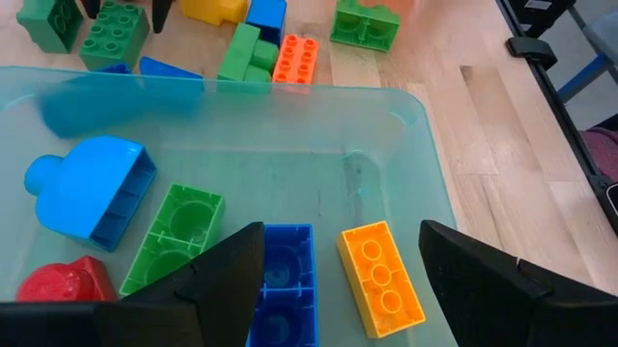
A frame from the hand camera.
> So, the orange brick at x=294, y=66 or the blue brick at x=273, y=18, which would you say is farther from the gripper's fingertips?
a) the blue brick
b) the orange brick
a)
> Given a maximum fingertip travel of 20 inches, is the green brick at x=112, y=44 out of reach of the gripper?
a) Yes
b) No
b)
